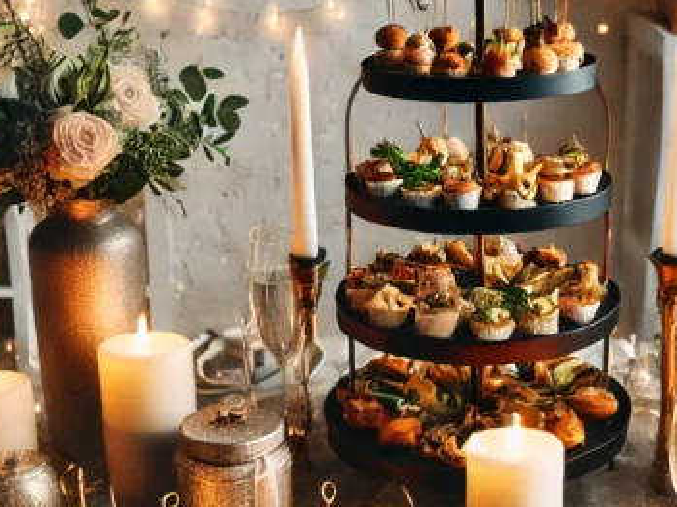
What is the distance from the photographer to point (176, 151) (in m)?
1.67

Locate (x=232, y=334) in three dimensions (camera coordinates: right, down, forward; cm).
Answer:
(-15, 12, 203)

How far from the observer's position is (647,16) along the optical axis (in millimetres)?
2938

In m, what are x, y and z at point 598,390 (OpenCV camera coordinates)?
(0.31, 0.16, 1.63)

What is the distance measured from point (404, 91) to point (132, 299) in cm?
44

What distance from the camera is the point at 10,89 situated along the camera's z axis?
2.67 metres

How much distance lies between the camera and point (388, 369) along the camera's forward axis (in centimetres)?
170

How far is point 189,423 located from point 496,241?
43 cm

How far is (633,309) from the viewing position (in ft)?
9.86

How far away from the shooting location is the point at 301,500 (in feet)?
5.29

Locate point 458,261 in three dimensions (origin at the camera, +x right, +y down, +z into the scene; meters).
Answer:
(0.14, 0.01, 1.68)

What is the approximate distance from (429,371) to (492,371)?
9 cm

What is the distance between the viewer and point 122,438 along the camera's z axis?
1576mm

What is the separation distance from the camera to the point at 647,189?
3.01m

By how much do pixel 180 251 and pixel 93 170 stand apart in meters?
1.57

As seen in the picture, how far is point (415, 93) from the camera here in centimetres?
148
